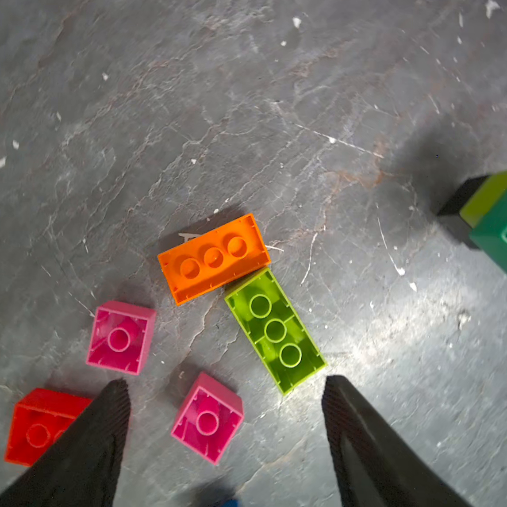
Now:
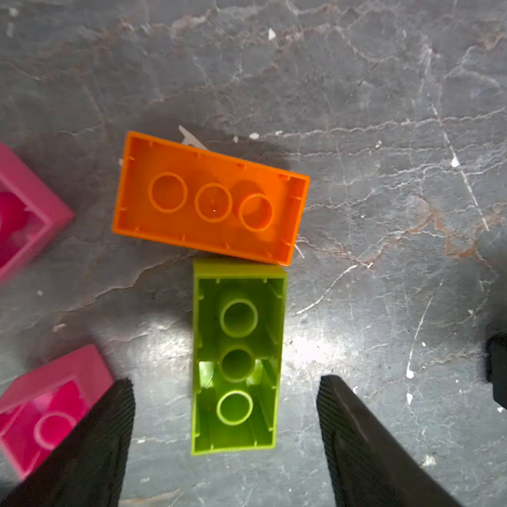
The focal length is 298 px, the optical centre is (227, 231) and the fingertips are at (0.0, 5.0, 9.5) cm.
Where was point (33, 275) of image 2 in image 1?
[154, 355]
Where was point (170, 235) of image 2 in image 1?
[204, 288]
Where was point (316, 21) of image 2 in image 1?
[210, 138]
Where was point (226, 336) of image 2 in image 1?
[260, 319]
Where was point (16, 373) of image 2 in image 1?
[174, 413]
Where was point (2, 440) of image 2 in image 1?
[185, 442]
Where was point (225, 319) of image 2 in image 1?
[253, 310]
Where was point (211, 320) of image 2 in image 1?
[247, 316]
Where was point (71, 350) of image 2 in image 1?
[194, 380]
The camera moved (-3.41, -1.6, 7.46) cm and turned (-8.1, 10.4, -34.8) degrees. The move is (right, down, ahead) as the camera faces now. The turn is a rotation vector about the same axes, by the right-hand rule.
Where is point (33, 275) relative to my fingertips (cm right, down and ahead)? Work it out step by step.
Match in image 1: (154, 355)
Lens distortion: small, but non-square pixels can throw off triangulation
Depth ≈ 11.2 cm
Right of the camera = (x − centre x) × depth ÷ focal length = (33 − 227) × 11.2 ÷ 298 = -7.3 cm
Down from the camera = (y − centre y) × depth ÷ focal length = (275 − 231) × 11.2 ÷ 298 = 1.7 cm
From the fingertips = (right, down, depth) − fingertips = (-7.3, 1.7, 11.2) − (0.0, 5.0, 9.5) = (-7.3, -3.3, 1.7) cm
Is that point where the fingertips would close? no
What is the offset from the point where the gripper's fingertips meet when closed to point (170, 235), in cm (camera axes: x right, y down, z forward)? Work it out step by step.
Match in image 1: (204, 288)
Lens distortion: small, but non-square pixels can throw off triangulation
Depth ≈ 10.5 cm
Right of the camera = (x − centre x) × depth ÷ focal length = (170 − 227) × 10.5 ÷ 298 = -2.0 cm
Down from the camera = (y − centre y) × depth ÷ focal length = (235 − 231) × 10.5 ÷ 298 = 0.1 cm
From the fingertips = (right, down, depth) − fingertips = (-2.0, 0.1, 10.5) − (0.0, 5.0, 9.5) = (-2.0, -4.9, 1.0) cm
Is that point where the fingertips would close? no
